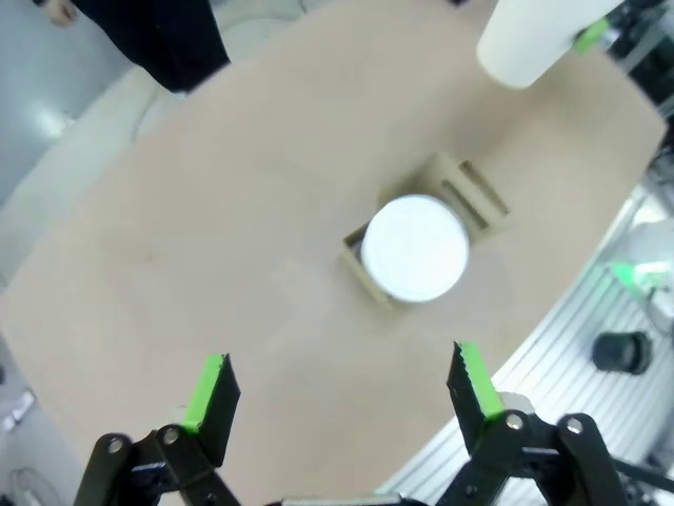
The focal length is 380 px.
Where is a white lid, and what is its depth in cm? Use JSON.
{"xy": [415, 241], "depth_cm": 31.4}
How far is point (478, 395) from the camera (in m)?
0.11
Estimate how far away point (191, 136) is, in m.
0.53
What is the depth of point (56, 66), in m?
1.58
